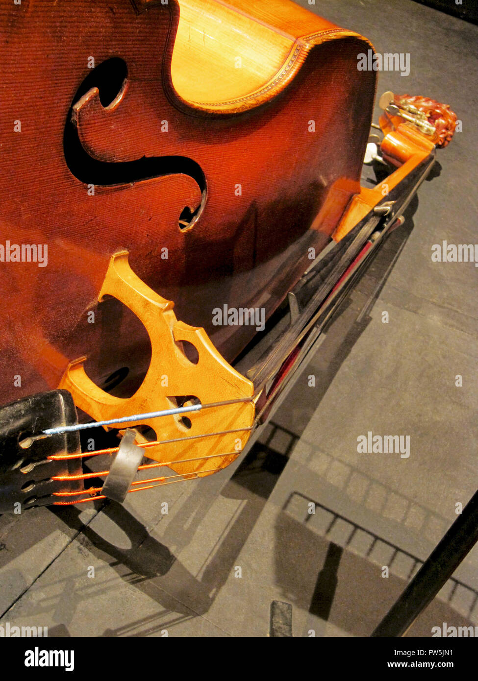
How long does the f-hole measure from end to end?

about 19.0 cm

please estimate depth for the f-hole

about 104.2 cm

